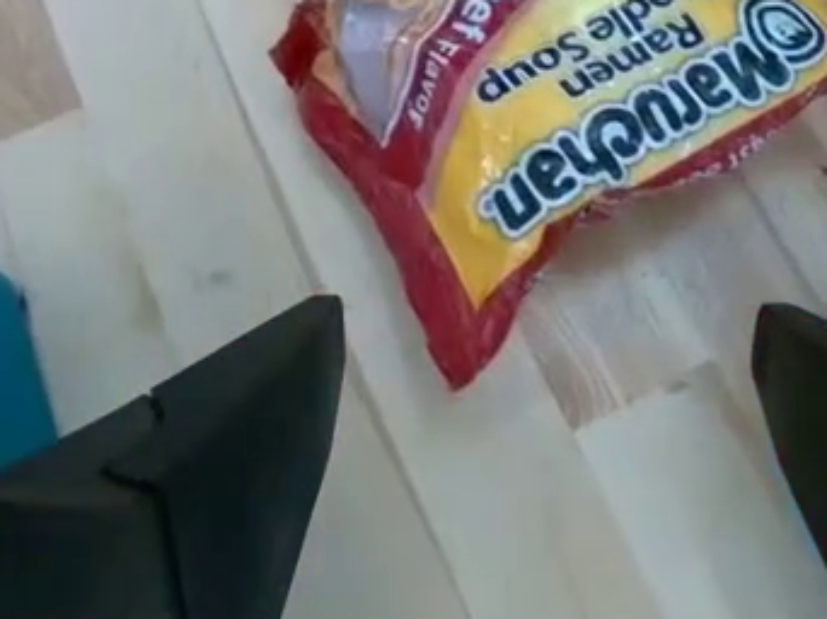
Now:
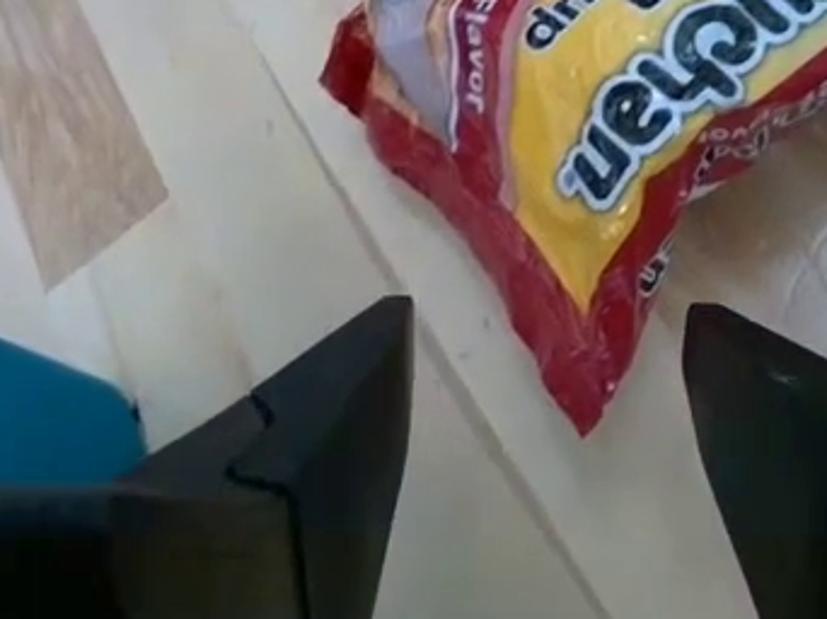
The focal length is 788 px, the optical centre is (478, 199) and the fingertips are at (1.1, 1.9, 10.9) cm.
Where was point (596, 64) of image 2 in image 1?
[528, 128]
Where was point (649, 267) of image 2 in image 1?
[530, 280]
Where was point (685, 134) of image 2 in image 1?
[582, 198]
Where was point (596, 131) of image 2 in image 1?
[518, 178]
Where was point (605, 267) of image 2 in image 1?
[504, 277]
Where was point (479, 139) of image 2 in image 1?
[409, 146]
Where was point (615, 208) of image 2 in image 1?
[522, 239]
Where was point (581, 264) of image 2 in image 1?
[483, 270]
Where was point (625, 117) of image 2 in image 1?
[543, 175]
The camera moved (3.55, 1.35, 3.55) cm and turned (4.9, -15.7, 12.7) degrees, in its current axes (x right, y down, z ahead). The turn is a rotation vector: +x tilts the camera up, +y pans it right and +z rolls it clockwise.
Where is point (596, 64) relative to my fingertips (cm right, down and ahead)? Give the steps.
Same point in image 1: (528, 128)
Lens distortion: small
Without the rotation = (528, 128) rotated by (-4.9, 15.7, -12.7) degrees = (741, 159)
Disparity in x = 741 - 596 = 145 px
Pixels from centre = 741 - 478 = 263 px
Depth = (focal length × move right - pixels from centre × move ahead) / disparity = (788 × 3.55 - 263 × 3.55) / 145 = (2797.4 - 933.65) / 145 = 1863.75 / 145 = 12.9 cm
Right of the camera = (x - centre x) × depth / focal length = (596 - 478) × 12.9 / 788 = 1.9 cm
Down from the camera = (y - centre y) × depth / focal length = (64 - 199) × 12.9 / 788 = -2.2 cm
Offset = (right, down, depth) - fingertips = (1.9, -2.2, 12.9) - (1.1, 1.9, 10.9) = (0.8, -4.1, 2.0) cm
Between the fingers? no
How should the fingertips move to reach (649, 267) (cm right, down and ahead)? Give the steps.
Same point in image 1: (530, 280)
Lens distortion: small
Without the rotation = (530, 280) rotated by (-4.9, 15.7, -12.7) degrees = (783, 316)
Disparity in x = 783 - 649 = 134 px
Pixels from centre = 783 - 478 = 305 px
Depth = (focal length × move right - pixels from centre × move ahead) / disparity = (788 × 3.55 - 305 × 3.55) / 134 = (2797.4 - 1082.75) / 134 = 1714.65 / 134 = 12.8 cm
Right of the camera = (x - centre x) × depth / focal length = (649 - 478) × 12.8 / 788 = 2.8 cm
Down from the camera = (y - centre y) × depth / focal length = (267 - 199) × 12.8 / 788 = 1.1 cm
Offset = (right, down, depth) - fingertips = (2.8, 1.1, 12.8) - (1.1, 1.9, 10.9) = (1.7, -0.8, 1.9) cm
Between the fingers? no
